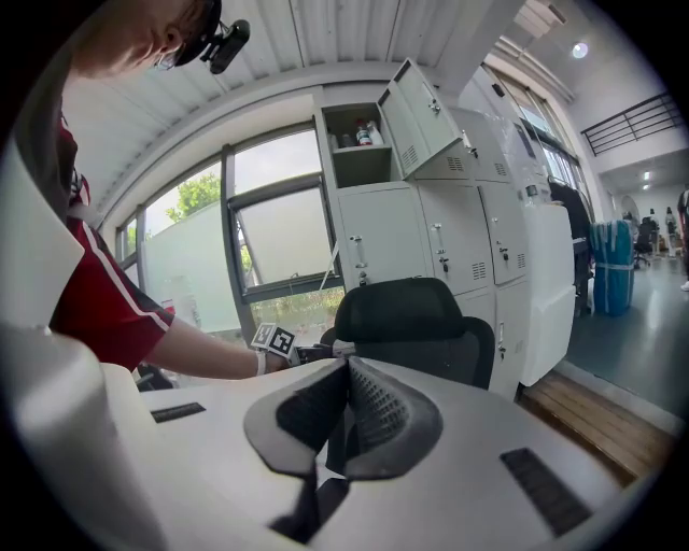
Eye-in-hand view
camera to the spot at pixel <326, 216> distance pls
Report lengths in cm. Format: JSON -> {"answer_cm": 133.3}
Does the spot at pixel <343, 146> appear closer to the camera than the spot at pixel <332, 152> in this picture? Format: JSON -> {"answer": false}
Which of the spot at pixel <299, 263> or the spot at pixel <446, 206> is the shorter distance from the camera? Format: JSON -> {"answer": "spot at pixel <446, 206>"}
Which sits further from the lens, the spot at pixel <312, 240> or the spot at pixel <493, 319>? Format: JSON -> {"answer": "spot at pixel <312, 240>"}
